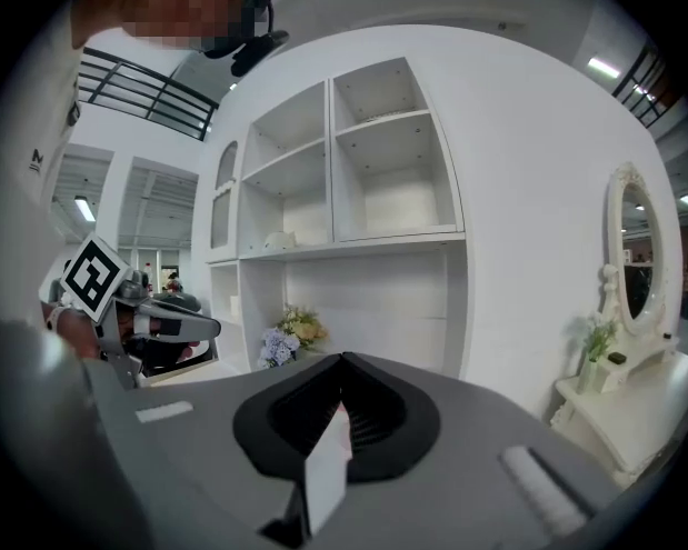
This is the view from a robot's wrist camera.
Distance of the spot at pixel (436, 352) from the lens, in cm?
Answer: 53.1 cm
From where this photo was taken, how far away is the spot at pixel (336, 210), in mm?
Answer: 400 mm
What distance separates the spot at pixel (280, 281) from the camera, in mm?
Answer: 751 mm
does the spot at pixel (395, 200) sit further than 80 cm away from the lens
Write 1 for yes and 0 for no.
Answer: 0
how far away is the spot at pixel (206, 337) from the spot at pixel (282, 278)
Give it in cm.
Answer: 61.3 cm
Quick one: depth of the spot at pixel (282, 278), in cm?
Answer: 76.7 cm
